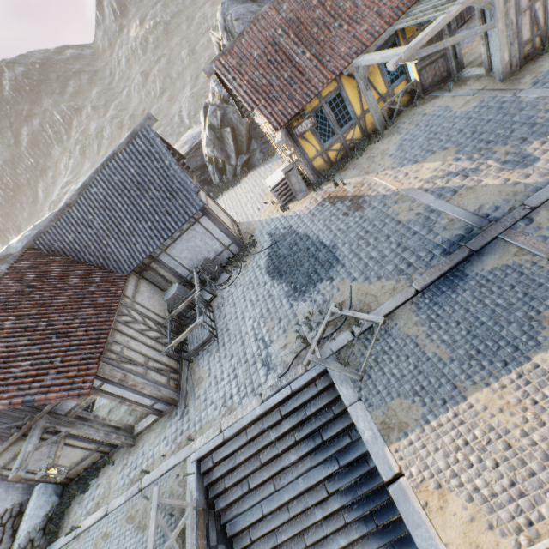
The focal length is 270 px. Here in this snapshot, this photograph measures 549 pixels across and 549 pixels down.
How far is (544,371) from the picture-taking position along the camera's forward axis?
14.0 ft

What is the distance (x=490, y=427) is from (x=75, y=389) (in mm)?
8517

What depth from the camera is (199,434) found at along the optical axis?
25.4ft

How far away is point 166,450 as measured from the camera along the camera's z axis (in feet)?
26.7

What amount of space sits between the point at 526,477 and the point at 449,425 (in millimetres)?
1003

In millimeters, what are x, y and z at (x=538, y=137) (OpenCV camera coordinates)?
(6509, -3376, 6773)

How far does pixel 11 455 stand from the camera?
8.34 m

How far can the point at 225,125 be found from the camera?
60.8 ft

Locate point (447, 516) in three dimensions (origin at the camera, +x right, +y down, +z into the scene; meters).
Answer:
(2.52, 3.53, 3.99)

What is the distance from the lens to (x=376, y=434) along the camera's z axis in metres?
5.13

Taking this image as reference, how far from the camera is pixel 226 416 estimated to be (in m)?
7.54

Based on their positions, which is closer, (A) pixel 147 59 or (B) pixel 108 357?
(B) pixel 108 357

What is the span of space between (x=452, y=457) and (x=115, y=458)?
33.6 feet

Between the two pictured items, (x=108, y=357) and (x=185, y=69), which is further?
(x=185, y=69)

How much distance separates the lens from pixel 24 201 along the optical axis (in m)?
70.5

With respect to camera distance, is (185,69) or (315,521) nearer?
(315,521)

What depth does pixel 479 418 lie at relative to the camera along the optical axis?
4414 mm

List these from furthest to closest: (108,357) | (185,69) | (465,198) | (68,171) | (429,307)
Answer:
(68,171) → (185,69) → (108,357) → (465,198) → (429,307)

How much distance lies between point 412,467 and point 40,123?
103m

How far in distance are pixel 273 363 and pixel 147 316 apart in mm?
5587

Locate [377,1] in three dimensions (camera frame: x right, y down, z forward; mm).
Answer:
(3566, -9424, 9469)

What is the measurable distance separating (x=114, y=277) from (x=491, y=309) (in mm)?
11622

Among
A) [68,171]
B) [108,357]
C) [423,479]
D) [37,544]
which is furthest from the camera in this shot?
[68,171]
